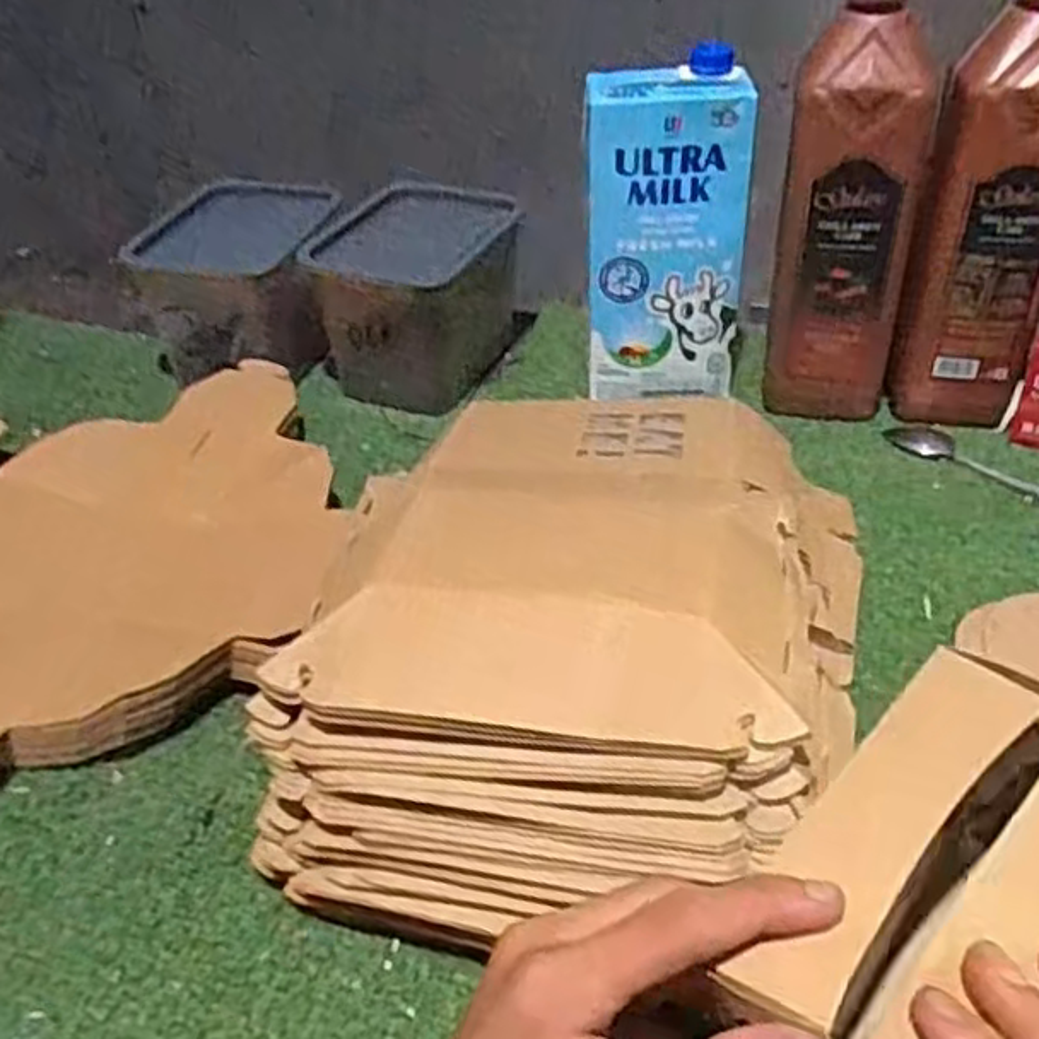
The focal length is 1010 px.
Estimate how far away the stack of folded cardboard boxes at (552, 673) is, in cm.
44.0
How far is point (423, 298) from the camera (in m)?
0.656
